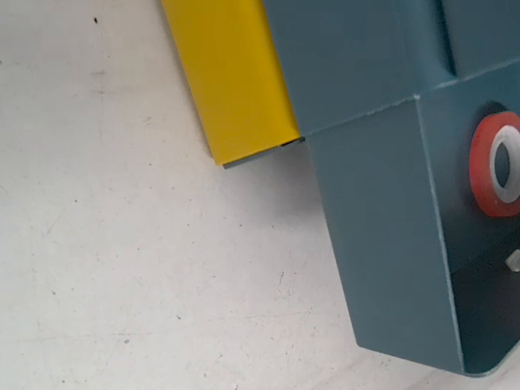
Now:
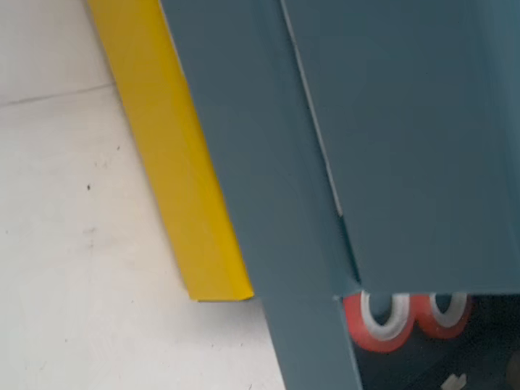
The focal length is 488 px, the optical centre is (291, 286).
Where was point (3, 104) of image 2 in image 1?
out of view
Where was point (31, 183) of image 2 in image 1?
[27, 6]
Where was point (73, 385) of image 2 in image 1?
[86, 254]
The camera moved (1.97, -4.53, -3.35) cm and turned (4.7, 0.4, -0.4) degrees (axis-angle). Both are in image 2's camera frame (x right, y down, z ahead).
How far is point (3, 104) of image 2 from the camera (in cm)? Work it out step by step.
Same point in image 1: out of view, so can't triangulate
Depth ≈ 24.0 cm
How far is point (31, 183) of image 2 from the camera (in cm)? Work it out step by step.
Same point in image 1: (27, 6)
Lens distortion: small, but non-square pixels can throw off triangulation
Depth ≈ 24.7 cm
